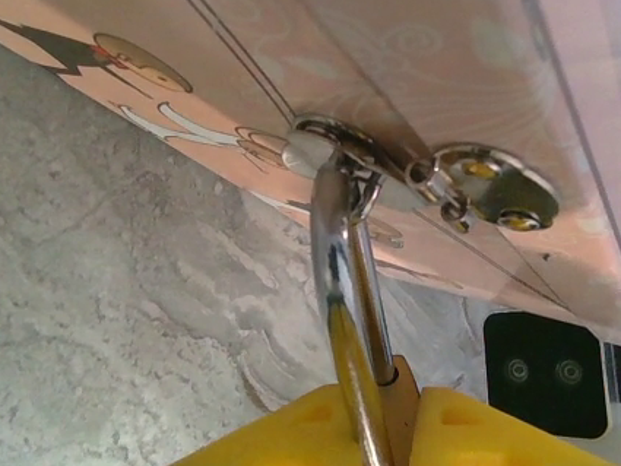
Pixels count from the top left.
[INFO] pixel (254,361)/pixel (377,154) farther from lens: Pixel (254,361)
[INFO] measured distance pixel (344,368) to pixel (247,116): 1.5 inches
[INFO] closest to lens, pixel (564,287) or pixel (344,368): Pixel (344,368)
